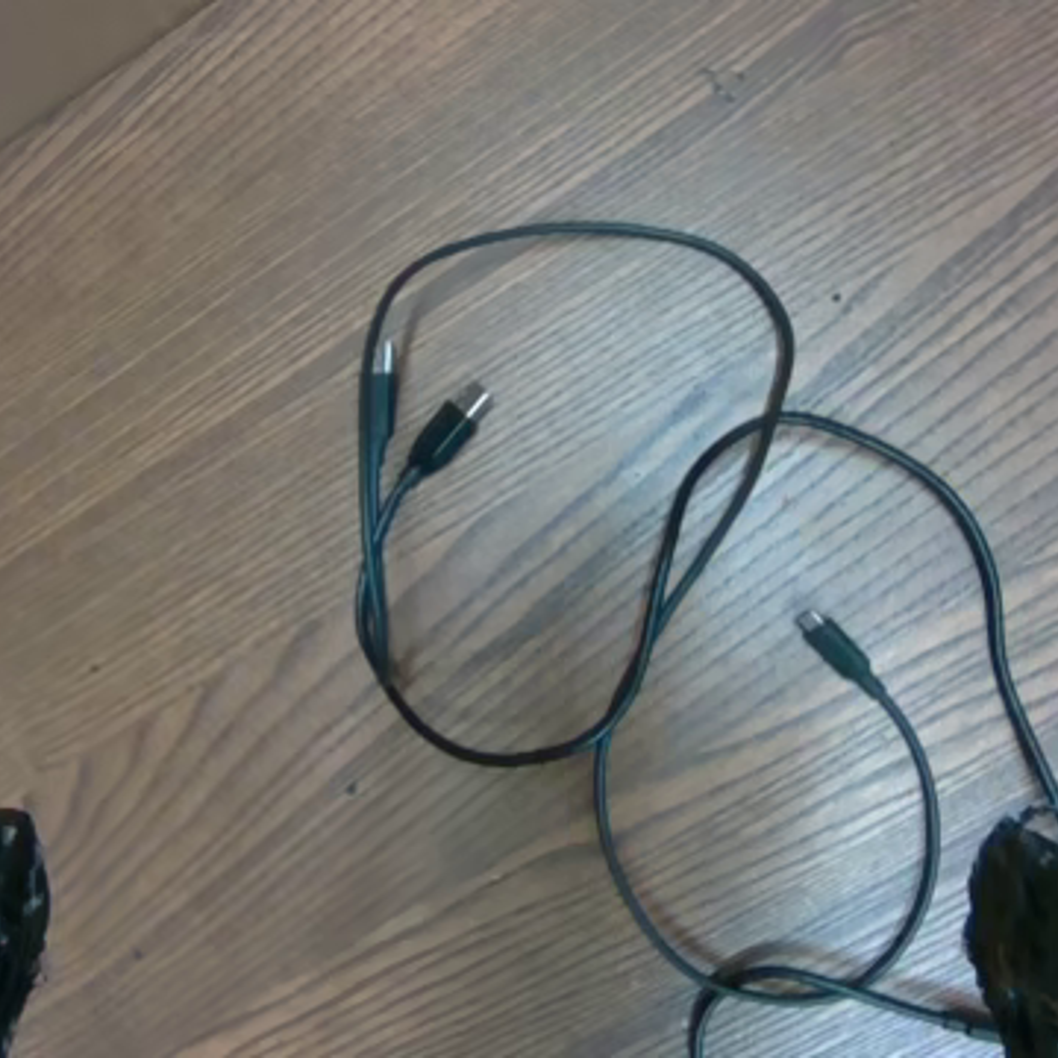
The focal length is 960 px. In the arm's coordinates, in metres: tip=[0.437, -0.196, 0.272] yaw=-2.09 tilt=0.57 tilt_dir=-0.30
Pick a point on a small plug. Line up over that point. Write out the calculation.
Small plug: at (448, 430)
Where the gripper would land: (615, 687)
Error right in the image ≈ -0.065 m
Error up in the image ≈ 0.099 m
Image right, in the arm's axes = (cos(yaw), sin(yaw)) = (cos(-2.09), sin(-2.09)) = (-0.496, -0.868)
Image up, in the arm's axes = (-sin(yaw), cos(yaw)) = (0.868, -0.496)
Move = error right × image right + error up × image up = -0.065 × (-0.496, -0.868) + 0.099 × (0.868, -0.496) = (0.118, 0.007) m
New position = tip + move = (0.437, -0.196) + (0.118, 0.007) = (0.555, -0.189) m
Distance to move = √(0.118² + 0.007²) = 0.118 m
Already lined up (within 0.02 m)? 0.118 ≥ 0.02, so no
